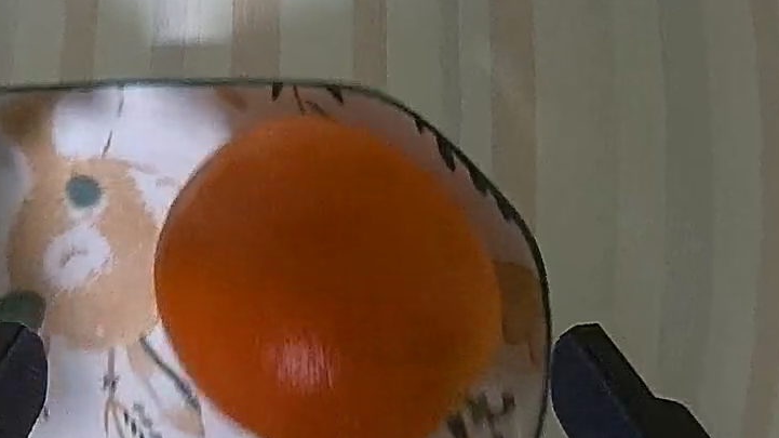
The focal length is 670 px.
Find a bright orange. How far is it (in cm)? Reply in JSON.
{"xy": [327, 291], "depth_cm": 12.4}
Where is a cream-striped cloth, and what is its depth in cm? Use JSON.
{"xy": [765, 96], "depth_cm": 18.2}
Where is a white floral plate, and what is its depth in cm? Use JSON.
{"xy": [44, 194], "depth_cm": 21.3}
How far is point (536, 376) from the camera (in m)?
0.16
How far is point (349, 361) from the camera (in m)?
0.12
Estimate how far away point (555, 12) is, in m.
0.20
